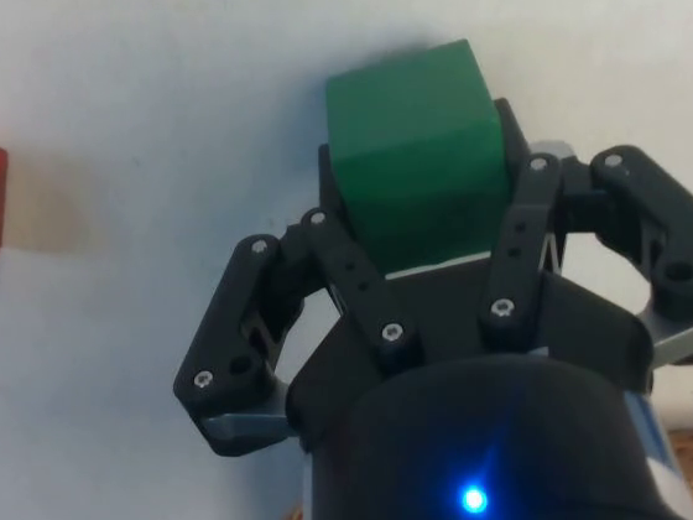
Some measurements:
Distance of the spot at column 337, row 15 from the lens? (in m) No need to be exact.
0.26 meters.
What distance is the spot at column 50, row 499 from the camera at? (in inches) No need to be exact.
17 inches.
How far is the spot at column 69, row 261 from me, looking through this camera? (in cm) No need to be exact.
32 centimeters.
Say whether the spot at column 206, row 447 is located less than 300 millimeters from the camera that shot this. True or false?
False.
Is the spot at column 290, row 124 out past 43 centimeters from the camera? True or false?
False.
